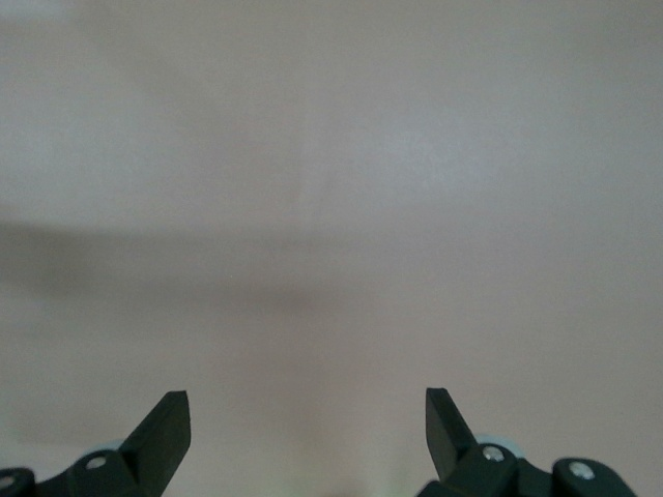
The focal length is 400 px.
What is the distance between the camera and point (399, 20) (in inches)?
23.75

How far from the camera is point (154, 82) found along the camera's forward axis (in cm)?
64.5

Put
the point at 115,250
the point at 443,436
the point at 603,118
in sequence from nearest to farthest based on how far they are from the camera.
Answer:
the point at 443,436 → the point at 603,118 → the point at 115,250

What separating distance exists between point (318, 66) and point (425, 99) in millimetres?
174

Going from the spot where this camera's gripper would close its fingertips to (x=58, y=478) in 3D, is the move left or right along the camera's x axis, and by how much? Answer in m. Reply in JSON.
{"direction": "left", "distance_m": 0.064}

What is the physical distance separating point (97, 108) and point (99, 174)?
0.356 ft

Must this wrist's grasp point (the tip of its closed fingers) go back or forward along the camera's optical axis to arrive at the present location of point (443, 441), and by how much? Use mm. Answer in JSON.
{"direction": "back", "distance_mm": 39}

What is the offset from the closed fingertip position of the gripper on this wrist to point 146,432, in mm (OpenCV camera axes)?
(-46, -4, -43)

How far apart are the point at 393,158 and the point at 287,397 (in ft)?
1.484

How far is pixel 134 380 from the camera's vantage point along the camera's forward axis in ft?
2.407

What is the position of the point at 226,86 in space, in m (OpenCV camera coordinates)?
(-0.172, -0.262, 0.638)

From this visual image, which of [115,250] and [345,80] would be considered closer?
[345,80]

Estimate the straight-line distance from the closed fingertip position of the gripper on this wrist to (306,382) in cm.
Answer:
57.5

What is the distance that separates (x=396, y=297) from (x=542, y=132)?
345 mm

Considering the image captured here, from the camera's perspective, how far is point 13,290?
28.44 inches

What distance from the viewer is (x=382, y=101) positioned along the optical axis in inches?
24.58

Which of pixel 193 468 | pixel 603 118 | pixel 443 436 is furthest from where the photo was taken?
pixel 193 468

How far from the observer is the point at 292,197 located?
659 mm

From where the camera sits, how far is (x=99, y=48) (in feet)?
2.109

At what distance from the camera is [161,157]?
2.178ft

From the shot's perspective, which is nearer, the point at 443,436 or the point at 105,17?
the point at 443,436

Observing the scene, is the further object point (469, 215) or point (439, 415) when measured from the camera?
point (469, 215)

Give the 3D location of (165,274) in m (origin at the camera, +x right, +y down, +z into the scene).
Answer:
(-0.294, 0.043, 0.696)

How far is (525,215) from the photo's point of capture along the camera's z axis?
25.05 inches

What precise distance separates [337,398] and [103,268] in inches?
18.62

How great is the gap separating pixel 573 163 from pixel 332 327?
467 millimetres

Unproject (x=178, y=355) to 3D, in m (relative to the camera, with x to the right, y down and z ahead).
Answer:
(-0.280, 0.190, 0.719)
